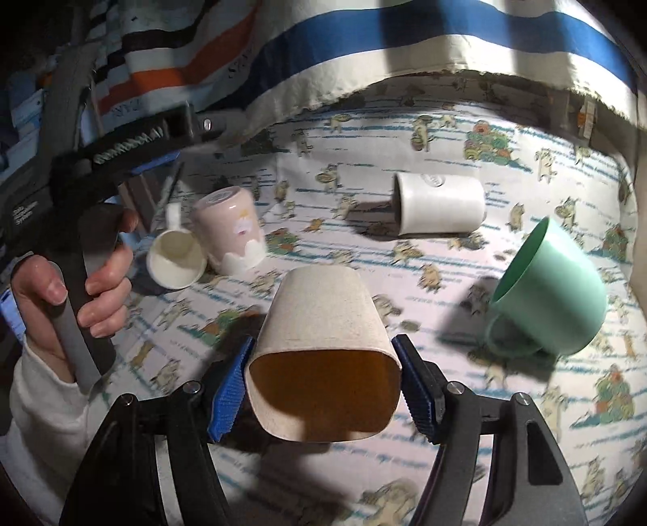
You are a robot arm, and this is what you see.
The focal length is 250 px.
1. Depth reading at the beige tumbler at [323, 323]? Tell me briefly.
4.0 inches from the camera.
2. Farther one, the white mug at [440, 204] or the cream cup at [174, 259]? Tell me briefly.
The cream cup lies farther out.
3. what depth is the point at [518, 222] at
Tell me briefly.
It's 11.0 inches away.
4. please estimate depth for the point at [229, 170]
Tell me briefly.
Approximately 18.0 inches.
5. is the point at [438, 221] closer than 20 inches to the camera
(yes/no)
Yes.
